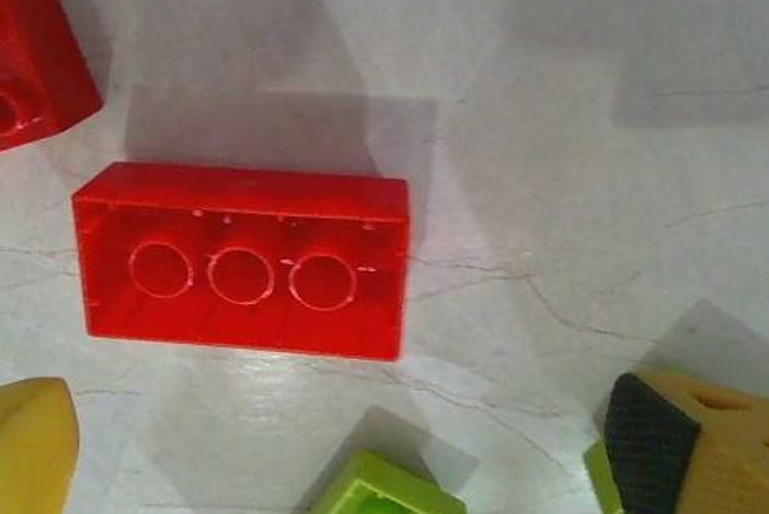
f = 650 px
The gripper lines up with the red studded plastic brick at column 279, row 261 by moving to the left.
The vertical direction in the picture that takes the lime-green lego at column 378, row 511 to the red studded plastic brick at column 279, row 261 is up.
